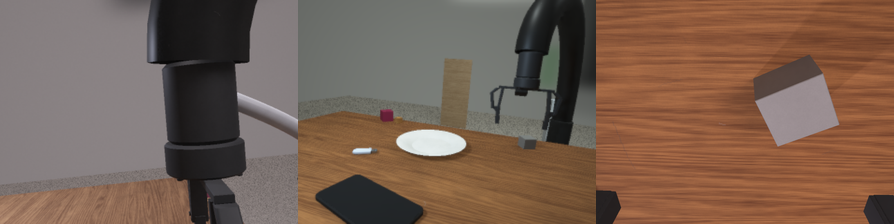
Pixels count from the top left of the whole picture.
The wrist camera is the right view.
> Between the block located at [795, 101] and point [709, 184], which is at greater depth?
point [709, 184]
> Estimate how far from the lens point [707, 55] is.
roughly 14.2 centimetres
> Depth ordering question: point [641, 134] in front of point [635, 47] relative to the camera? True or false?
false
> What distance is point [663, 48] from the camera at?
roughly 14.0 centimetres
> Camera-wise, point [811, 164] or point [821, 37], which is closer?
point [821, 37]
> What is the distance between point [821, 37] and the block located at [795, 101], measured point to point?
roughly 4.2 centimetres
